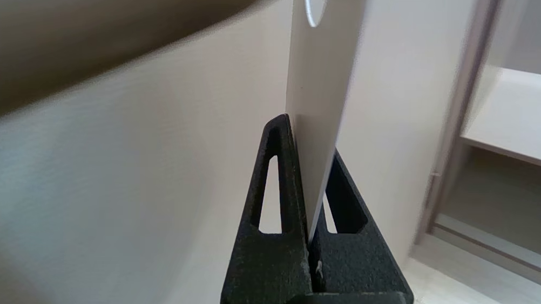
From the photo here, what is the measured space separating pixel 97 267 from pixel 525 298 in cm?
119.4

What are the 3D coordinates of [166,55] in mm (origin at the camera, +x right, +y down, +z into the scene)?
(-48, -45, 159)

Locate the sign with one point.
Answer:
(323, 78)

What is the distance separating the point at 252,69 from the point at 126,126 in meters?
0.088

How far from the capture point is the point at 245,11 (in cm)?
19.1

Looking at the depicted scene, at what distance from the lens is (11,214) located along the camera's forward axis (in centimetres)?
12.6

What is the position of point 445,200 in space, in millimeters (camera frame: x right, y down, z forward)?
(540, 151, 1098)

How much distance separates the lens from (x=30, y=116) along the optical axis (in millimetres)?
121

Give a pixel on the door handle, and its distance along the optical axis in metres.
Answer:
[78,34], 0.125 metres

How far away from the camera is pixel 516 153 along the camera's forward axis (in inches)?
33.95

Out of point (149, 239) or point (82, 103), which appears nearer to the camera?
point (82, 103)

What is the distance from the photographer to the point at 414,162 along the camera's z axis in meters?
0.712

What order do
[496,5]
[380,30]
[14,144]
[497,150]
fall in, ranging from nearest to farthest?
1. [14,144]
2. [380,30]
3. [496,5]
4. [497,150]

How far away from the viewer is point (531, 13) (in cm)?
106.9

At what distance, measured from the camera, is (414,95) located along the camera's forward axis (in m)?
0.559

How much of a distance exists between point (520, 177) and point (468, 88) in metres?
0.646

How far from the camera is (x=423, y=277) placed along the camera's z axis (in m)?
1.049

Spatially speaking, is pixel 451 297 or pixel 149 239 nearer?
pixel 149 239

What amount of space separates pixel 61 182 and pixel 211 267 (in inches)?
5.17
